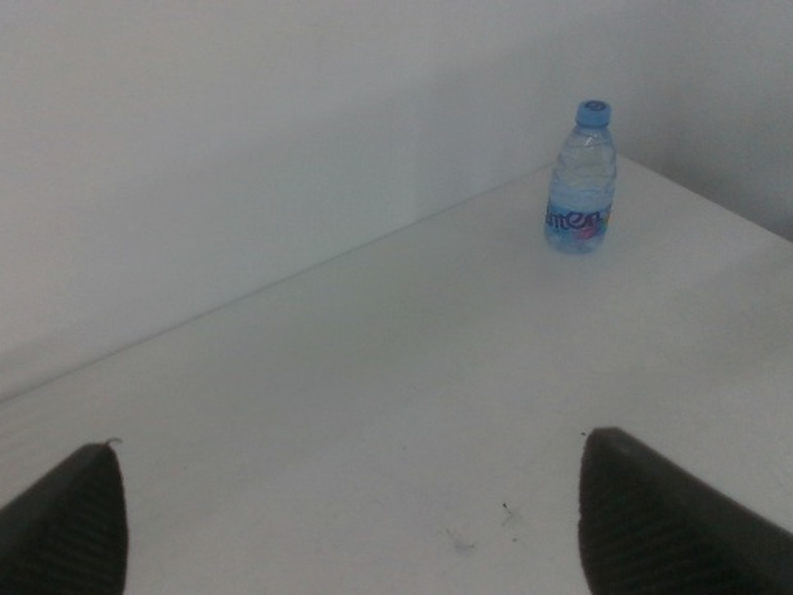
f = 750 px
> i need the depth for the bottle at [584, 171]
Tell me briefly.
About 75.4 cm from the camera.
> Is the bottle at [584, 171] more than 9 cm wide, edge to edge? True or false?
false
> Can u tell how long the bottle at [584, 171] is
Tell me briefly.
Probably 15.4 cm.
